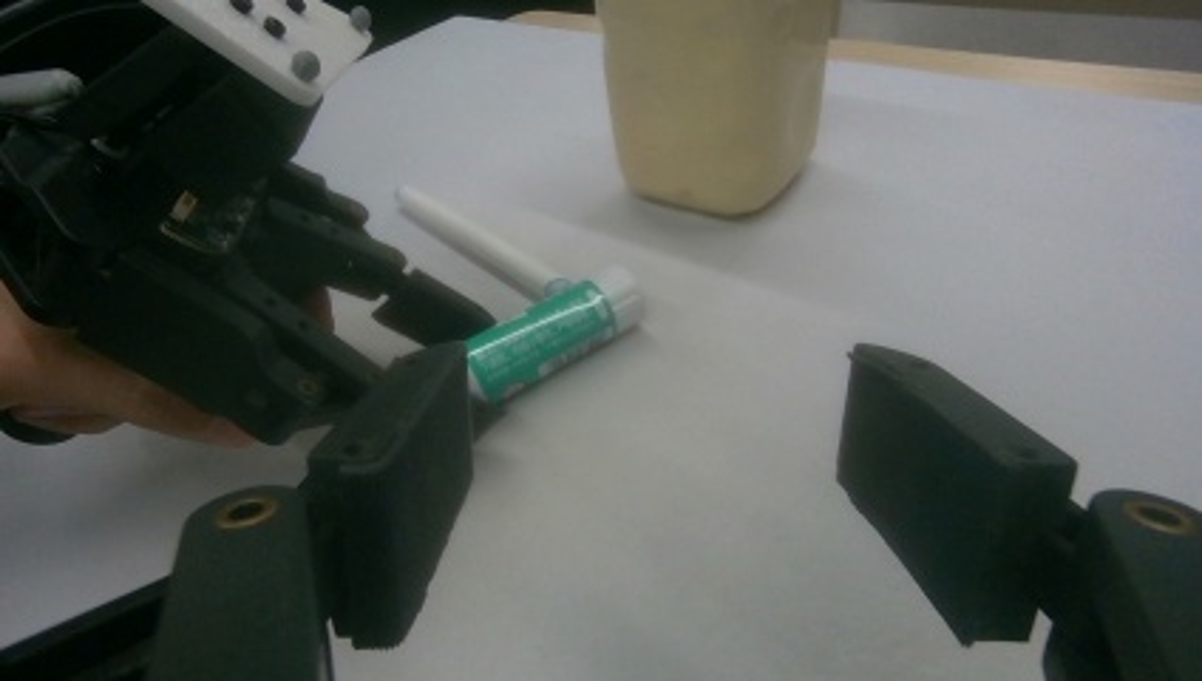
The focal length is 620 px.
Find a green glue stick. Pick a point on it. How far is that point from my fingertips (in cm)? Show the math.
Where the fingertips would meet: at (648, 376), depth ≈ 11.2 cm
Green glue stick: at (576, 319), depth ≈ 22.7 cm
Forward = object depth − fingertip depth = 22.7 − 11.2 = 11.5 cm
Right of the fingertips ≈ -1.7 cm
Down from the fingertips ≈ -1.4 cm
Distance = √(forward² + right² + down²) = √(11.5² + (-1.7)² + (-1.4)²) = 11.7 cm
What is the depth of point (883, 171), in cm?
31.1
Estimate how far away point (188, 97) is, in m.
0.128
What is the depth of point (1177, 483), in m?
0.173
